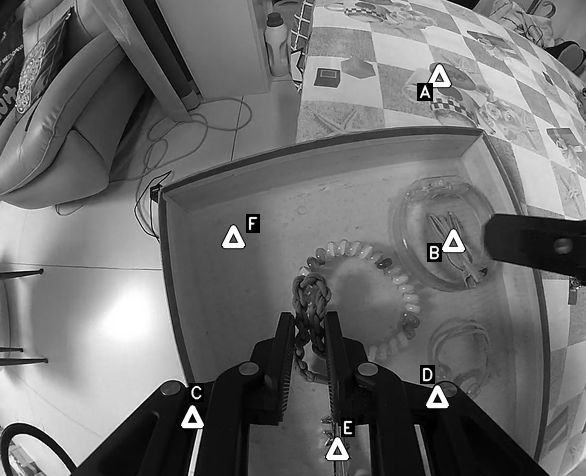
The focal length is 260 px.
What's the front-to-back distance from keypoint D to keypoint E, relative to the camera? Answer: around 5.5 cm
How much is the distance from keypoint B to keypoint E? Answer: around 15.1 cm
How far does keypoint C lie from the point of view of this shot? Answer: around 6.2 cm
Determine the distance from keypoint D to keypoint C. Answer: around 7.7 cm
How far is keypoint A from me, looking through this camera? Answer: around 18.7 cm
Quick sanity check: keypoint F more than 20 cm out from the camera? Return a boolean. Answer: false
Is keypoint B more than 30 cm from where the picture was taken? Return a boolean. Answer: false
